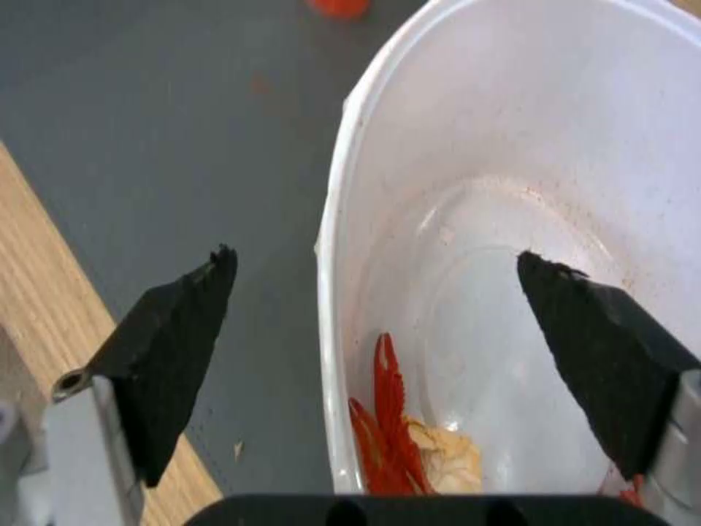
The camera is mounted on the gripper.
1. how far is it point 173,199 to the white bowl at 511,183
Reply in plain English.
Point 173,199 and the white bowl at 511,183 are 0.199m apart.
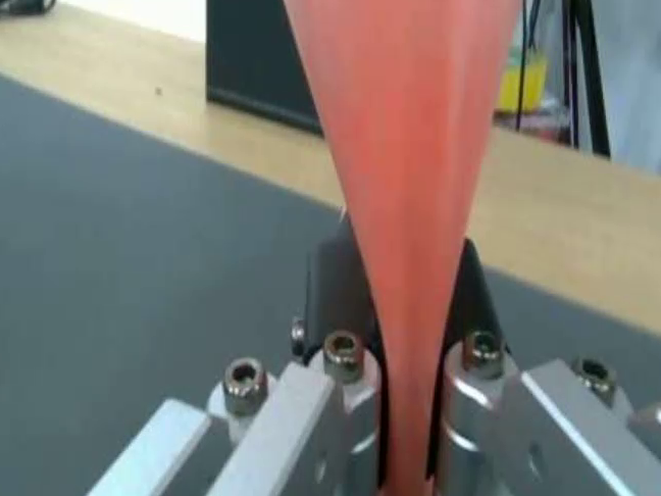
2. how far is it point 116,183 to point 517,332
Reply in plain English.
Point 116,183 and point 517,332 are 0.234m apart.
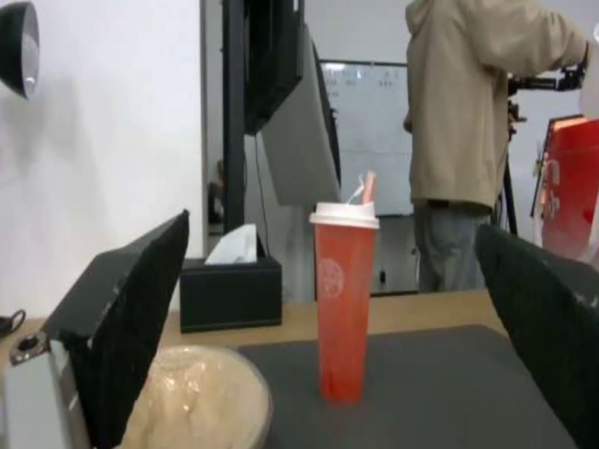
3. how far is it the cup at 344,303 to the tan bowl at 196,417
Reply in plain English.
The cup at 344,303 and the tan bowl at 196,417 are 0.194m apart.
